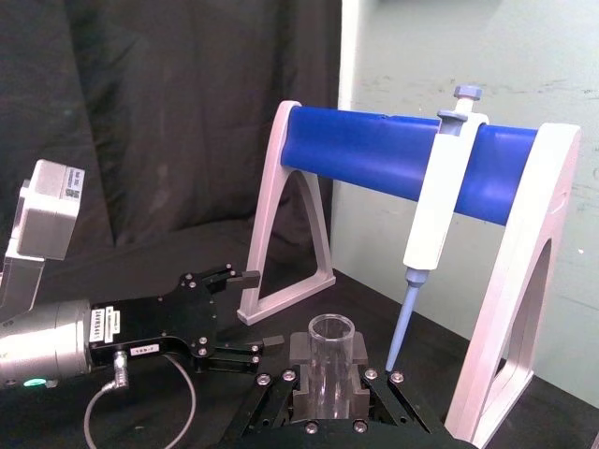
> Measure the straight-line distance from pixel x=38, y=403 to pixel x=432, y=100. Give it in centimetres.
I'd say 77.3 cm.
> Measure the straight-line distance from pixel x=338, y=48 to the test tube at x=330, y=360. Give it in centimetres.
I'd say 81.7 cm.
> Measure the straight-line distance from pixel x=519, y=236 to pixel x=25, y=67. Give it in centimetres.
I'd say 66.6 cm.
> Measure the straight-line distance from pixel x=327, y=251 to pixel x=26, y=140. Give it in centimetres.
I'd say 49.8 cm.
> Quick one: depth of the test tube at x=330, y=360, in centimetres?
Somewhere near 14.1 cm.
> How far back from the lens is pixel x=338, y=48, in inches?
The camera is 32.3 in from pixel x=338, y=48.
